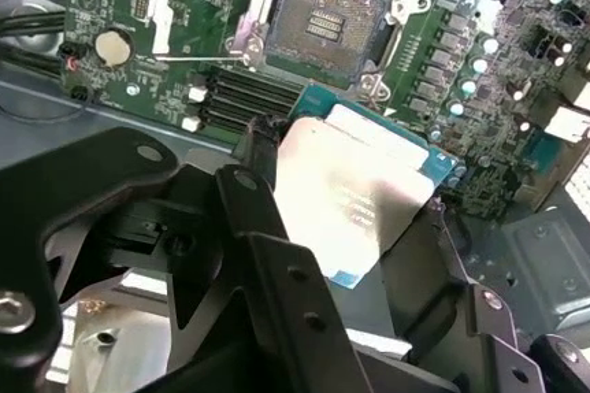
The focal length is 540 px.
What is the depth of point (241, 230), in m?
0.098
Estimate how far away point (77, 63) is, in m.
0.323
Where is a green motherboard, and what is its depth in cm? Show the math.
Position in the image: (442, 11)
Opposite edges: (67, 57), (578, 57)
Size in pixels = 578 - 67 = 511 px
True size ~ 29.7 cm
Distance from the camera = focal length * true size / size in pixels = 540 * 29.7 / 511 = 31.4 cm
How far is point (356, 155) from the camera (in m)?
0.143
